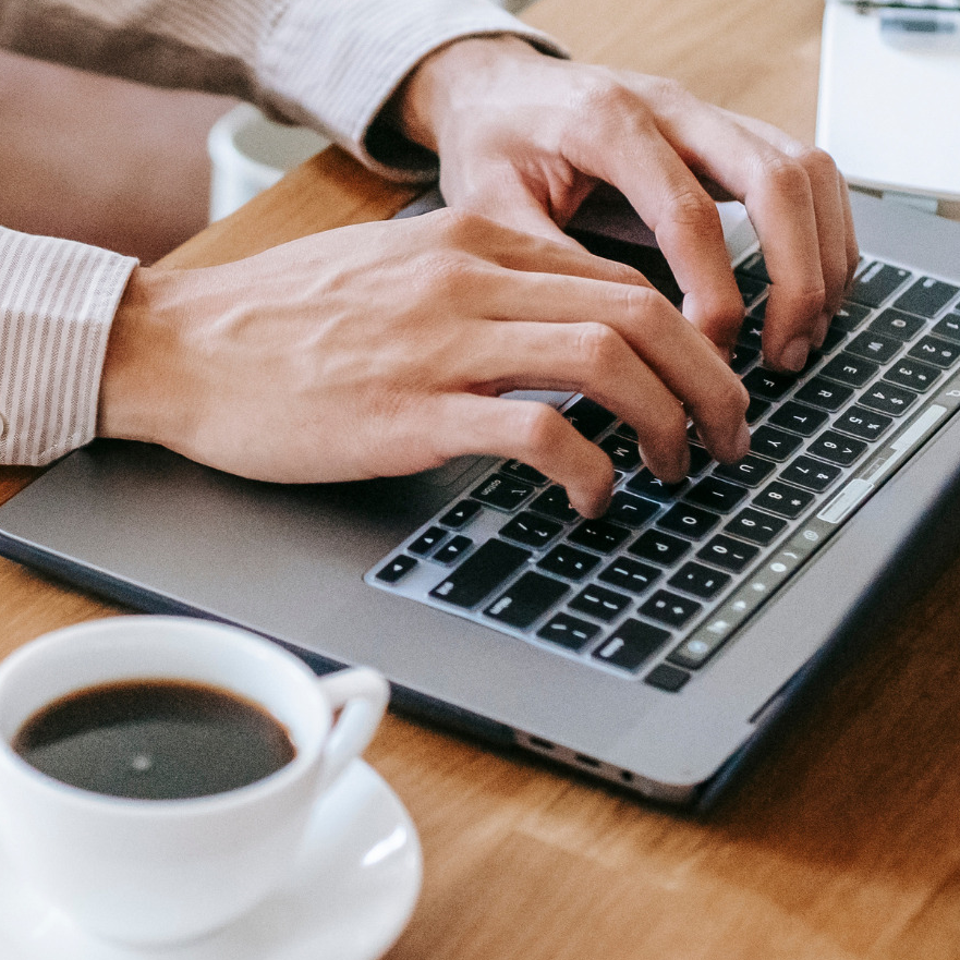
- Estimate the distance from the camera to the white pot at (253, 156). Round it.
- 155 cm
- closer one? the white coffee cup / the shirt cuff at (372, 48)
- The white coffee cup
